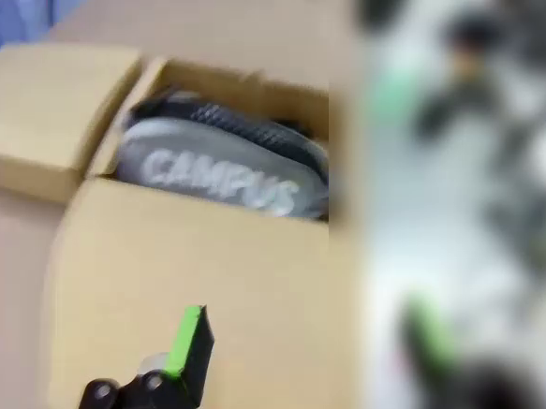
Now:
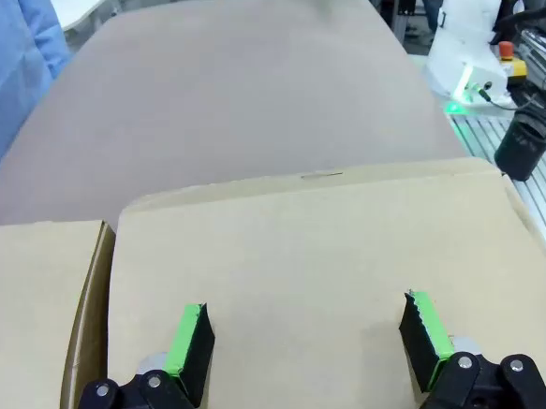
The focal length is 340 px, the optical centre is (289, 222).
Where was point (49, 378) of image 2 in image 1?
[99, 101]
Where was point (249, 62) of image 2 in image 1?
[244, 6]
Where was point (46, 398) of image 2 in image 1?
[94, 108]
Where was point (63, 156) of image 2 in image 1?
[107, 34]
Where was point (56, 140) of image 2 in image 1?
[103, 24]
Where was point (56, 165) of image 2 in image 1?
[101, 37]
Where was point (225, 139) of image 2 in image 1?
[212, 45]
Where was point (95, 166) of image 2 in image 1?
[129, 43]
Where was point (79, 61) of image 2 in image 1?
out of view
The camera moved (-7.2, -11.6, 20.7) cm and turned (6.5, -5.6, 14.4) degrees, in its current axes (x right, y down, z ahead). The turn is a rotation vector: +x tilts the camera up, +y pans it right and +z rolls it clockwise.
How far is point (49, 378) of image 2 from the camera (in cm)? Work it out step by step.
Match in image 1: (99, 101)
Lens distortion: too large to triangulate
Depth ≈ 12.1 cm
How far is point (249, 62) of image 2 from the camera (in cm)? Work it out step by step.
Match in image 1: (244, 6)
Lens distortion: too large to triangulate
Depth ≈ 44.3 cm
